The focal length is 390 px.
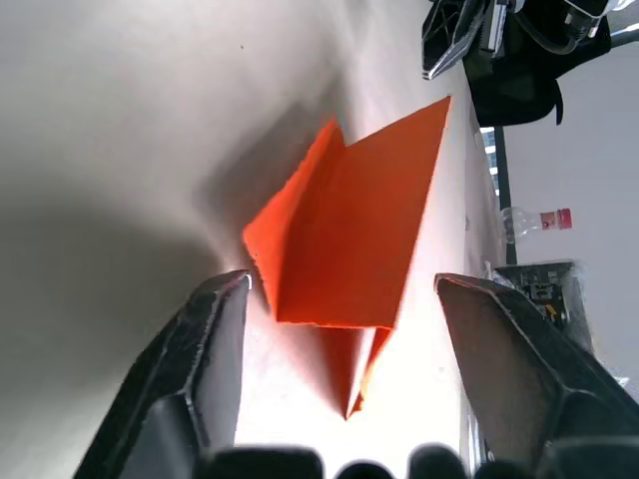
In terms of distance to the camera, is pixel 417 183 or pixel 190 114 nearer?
pixel 190 114

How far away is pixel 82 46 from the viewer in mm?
77

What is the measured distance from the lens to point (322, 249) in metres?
0.137

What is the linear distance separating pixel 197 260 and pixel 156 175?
0.90 inches

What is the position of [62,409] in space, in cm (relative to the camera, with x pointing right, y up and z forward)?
(-4.5, -3.0, 6.7)

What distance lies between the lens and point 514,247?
76.5cm

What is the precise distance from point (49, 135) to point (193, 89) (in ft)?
0.136

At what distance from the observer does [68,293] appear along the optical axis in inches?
2.74

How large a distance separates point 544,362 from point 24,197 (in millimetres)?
90

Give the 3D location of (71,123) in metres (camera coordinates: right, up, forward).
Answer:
(-0.047, 0.022, 0.073)

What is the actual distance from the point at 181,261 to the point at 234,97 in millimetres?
55

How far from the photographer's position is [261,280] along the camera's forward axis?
11.8 cm

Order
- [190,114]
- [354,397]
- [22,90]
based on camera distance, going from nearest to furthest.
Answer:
1. [22,90]
2. [190,114]
3. [354,397]

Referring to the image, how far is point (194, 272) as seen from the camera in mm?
96

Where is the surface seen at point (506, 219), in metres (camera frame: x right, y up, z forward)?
(0.381, 0.038, 0.789)

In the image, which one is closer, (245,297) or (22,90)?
(22,90)

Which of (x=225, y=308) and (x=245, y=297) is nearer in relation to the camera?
(x=225, y=308)

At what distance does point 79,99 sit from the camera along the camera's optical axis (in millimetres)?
75

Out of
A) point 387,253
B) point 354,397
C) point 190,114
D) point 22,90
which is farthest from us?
point 354,397

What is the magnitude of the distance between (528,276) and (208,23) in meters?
0.469

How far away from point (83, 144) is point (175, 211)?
0.024m

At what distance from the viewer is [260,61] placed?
132 mm

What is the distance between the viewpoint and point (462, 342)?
94 mm
